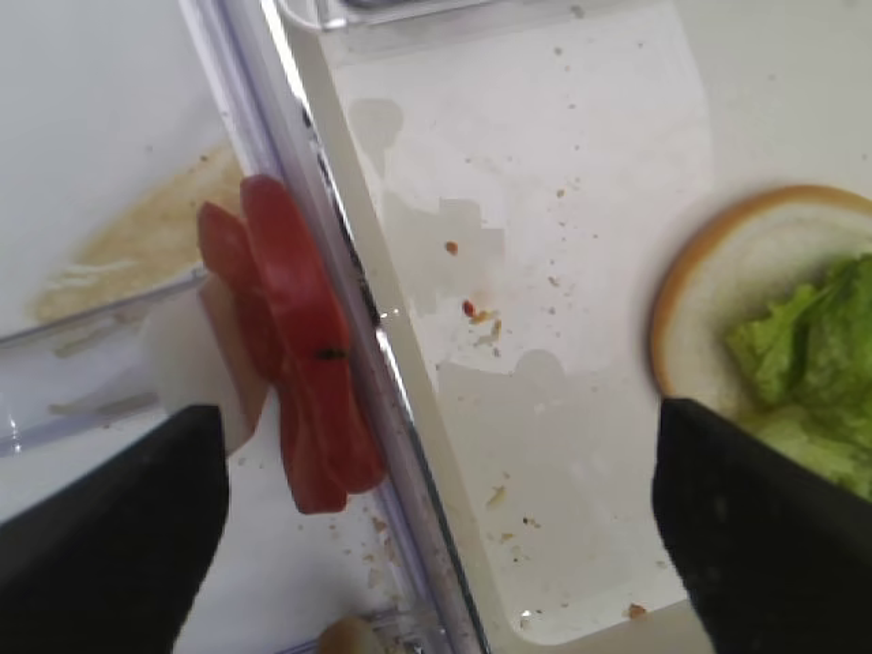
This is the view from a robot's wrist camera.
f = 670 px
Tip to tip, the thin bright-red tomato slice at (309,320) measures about 0.05 metres.
